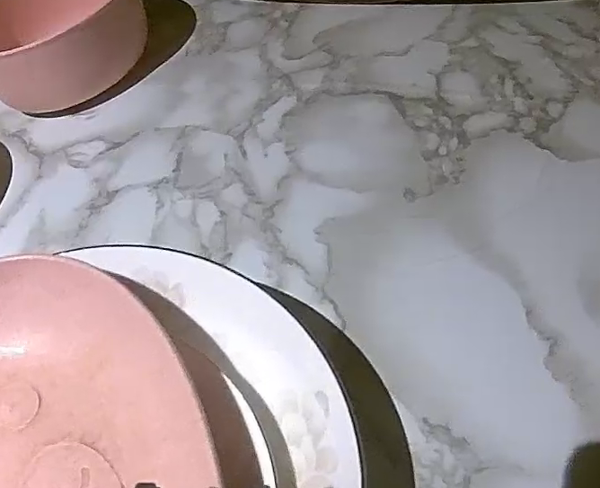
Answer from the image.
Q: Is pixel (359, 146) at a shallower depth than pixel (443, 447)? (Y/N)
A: N
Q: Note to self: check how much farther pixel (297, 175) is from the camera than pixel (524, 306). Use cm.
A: 6.2 cm
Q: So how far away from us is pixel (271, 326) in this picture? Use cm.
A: 22.1 cm
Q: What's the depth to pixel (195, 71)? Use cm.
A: 38.1 cm
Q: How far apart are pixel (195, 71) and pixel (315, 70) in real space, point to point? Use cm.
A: 7.2 cm
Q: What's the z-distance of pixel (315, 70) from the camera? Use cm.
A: 36.2 cm
